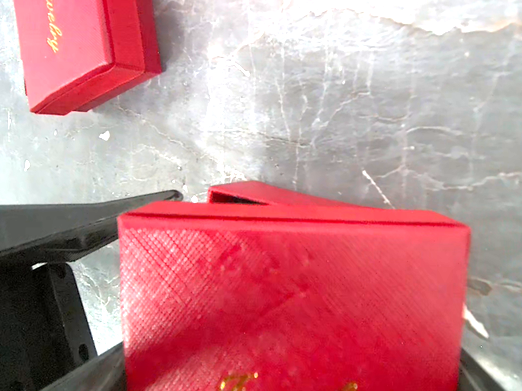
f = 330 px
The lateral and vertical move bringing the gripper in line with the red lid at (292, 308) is 0 inches to the right and 1 inch up.
